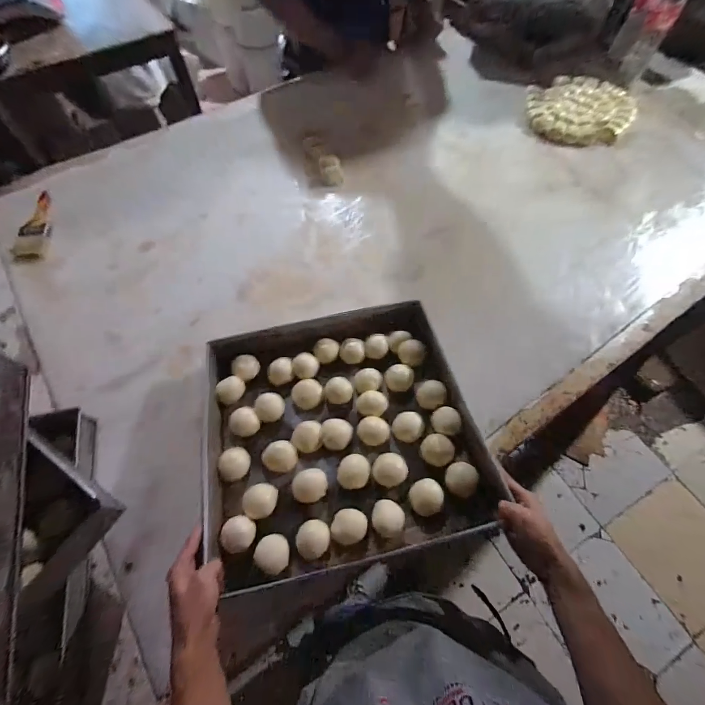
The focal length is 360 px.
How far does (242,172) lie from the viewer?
92.5 centimetres

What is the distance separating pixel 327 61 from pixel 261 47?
1.287 metres

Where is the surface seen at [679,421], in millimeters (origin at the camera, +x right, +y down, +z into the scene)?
(1384, 294, 1507)

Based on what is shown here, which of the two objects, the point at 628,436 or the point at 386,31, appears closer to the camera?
the point at 386,31

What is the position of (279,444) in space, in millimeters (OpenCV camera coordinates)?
(-113, 145, 556)

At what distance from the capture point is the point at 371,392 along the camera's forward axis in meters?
0.603

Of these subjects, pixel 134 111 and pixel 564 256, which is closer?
pixel 564 256

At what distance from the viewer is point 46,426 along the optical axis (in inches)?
20.65

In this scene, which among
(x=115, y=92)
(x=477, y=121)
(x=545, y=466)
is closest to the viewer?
(x=477, y=121)

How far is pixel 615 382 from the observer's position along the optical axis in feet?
5.200

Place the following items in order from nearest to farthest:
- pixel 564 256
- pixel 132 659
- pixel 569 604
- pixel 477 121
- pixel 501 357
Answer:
1. pixel 569 604
2. pixel 132 659
3. pixel 501 357
4. pixel 564 256
5. pixel 477 121

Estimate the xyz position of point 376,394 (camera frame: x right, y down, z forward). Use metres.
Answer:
(0.041, 0.072, 0.604)

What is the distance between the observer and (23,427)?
0.480 m

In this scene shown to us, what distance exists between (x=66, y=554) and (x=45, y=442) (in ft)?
0.520

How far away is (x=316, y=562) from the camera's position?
0.496 m

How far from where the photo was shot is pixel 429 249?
0.787 meters

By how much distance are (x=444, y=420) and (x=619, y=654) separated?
321 mm

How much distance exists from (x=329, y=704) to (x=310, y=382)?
0.422 m

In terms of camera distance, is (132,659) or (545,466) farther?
(545,466)

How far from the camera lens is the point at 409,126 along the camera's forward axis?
1071 mm

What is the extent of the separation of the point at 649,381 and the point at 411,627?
1665 mm

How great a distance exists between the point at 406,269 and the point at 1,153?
5.119 feet

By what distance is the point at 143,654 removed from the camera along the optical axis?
0.479 m
